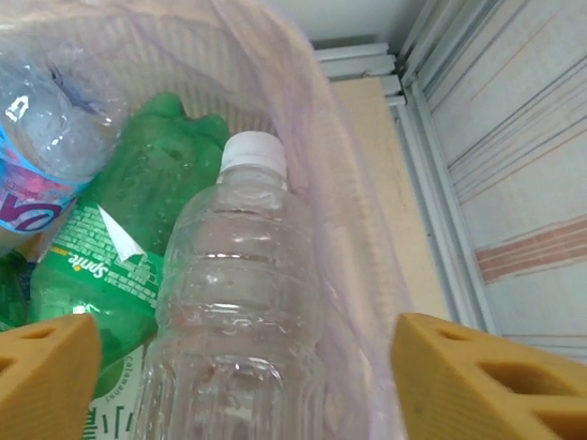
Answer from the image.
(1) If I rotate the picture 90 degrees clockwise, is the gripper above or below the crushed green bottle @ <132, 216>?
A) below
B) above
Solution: A
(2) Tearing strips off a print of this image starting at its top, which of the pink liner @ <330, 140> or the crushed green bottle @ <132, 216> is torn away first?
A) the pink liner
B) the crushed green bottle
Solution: A
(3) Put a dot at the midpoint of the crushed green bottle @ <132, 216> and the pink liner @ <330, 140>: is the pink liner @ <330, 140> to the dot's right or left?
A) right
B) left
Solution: A
